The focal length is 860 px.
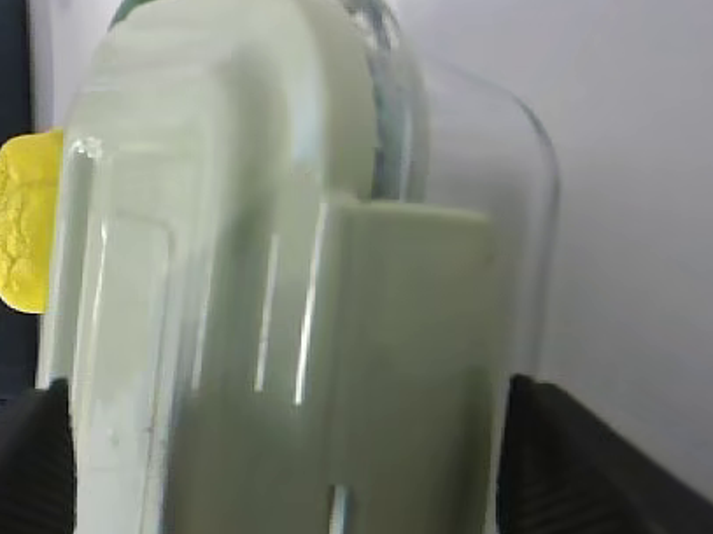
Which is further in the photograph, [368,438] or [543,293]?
[543,293]

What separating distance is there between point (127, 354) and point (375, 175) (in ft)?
0.20

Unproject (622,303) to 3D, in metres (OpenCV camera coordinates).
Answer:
(0.042, 0.006, 0.141)

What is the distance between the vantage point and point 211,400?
0.12 metres

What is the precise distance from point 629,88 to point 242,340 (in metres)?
0.08

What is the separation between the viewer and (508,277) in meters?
0.15

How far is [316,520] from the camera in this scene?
4.27 inches

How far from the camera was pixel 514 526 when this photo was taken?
11.6cm

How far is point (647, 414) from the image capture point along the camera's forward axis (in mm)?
136

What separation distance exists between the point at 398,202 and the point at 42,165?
225 mm

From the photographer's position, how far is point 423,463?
114 millimetres

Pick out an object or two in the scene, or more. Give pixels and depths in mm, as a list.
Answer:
- lunch box (288,342): 109 mm

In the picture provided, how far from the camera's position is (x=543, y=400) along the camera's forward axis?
0.360 ft

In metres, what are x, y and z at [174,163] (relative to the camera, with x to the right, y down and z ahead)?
(-0.028, -0.016, 0.129)

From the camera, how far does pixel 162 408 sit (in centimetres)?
12.9

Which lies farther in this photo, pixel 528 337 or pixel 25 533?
pixel 528 337

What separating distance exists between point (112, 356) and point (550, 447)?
80 millimetres

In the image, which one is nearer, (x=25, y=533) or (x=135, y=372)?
(x=25, y=533)
